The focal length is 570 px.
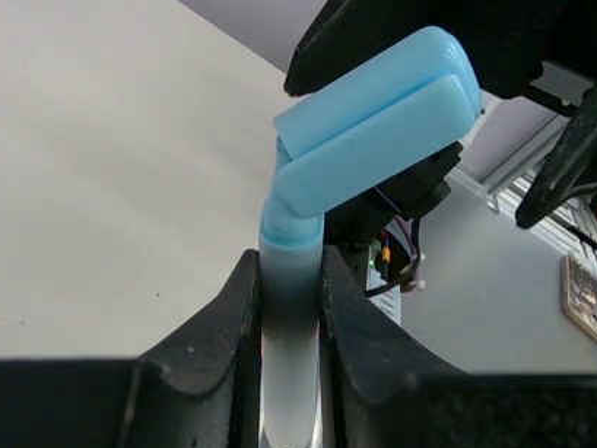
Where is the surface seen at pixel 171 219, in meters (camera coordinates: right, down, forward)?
(-0.106, -0.004, 0.477)

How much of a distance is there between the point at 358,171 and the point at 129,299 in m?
0.327

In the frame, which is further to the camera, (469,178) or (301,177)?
(469,178)

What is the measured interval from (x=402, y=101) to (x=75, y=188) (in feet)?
1.255

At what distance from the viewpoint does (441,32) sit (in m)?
0.110

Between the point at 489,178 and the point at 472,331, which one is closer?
the point at 472,331

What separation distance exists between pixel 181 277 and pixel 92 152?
0.432 ft

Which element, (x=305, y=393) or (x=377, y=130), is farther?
(x=305, y=393)

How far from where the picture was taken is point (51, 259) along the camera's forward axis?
1.286 ft

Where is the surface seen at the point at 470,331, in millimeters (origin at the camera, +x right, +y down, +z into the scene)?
(186, 116, 624)

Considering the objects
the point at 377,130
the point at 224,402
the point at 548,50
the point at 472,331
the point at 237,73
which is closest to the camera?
the point at 224,402

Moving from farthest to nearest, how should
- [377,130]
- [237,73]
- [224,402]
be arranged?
[237,73], [377,130], [224,402]

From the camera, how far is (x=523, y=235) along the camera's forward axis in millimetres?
857

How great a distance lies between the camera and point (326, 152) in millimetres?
112

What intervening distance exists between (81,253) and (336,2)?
0.324 meters

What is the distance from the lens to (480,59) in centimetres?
18.5

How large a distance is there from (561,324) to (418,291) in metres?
0.260

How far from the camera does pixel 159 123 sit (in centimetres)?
54.3

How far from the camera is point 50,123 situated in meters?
0.464

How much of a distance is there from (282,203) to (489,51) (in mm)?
105

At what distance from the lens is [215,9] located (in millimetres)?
773

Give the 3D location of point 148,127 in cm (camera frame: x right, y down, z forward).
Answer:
(-14.0, -9.0, 52.9)

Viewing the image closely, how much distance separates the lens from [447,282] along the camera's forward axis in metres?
0.659
